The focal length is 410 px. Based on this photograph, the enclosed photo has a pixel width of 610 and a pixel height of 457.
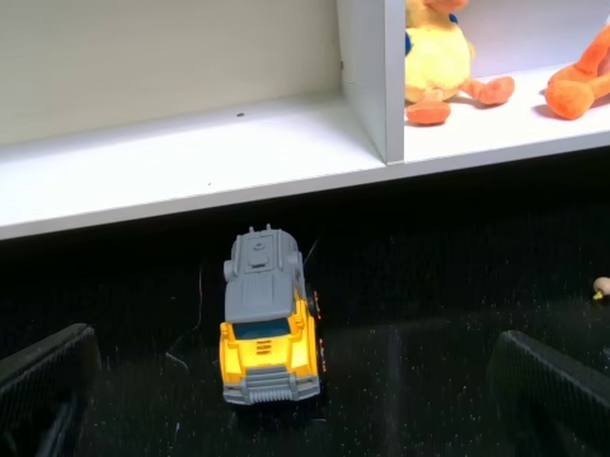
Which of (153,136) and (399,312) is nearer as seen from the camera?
(399,312)

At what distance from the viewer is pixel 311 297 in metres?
0.331

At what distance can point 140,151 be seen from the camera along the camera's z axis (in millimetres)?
382

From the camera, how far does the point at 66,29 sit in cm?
40.5

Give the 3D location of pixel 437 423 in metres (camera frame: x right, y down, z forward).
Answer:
(0.075, 0.110, 0.238)

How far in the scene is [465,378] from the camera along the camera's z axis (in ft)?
0.855

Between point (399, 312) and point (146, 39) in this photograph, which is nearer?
point (399, 312)

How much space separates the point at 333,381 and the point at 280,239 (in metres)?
0.098

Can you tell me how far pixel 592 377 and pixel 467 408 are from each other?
0.614 feet

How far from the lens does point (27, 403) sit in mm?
68

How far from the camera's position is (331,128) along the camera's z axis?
1.211 ft

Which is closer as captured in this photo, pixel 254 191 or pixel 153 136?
pixel 254 191

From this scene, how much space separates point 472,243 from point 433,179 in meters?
0.117

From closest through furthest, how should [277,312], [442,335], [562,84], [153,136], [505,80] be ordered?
[277,312]
[442,335]
[562,84]
[505,80]
[153,136]

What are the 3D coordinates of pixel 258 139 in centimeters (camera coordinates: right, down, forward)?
(-4.3, -8.1, 37.1)

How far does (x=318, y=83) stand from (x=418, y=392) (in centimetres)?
34.3

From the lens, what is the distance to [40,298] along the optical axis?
35.4cm

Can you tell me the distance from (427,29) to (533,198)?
198mm

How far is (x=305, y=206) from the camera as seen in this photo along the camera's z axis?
450 mm

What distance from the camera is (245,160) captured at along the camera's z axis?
0.336 metres

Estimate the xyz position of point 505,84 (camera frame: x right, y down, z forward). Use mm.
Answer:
(170, -124, 365)

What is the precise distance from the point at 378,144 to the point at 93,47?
32.4cm

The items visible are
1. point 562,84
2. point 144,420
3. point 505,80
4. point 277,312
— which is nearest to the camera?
point 277,312
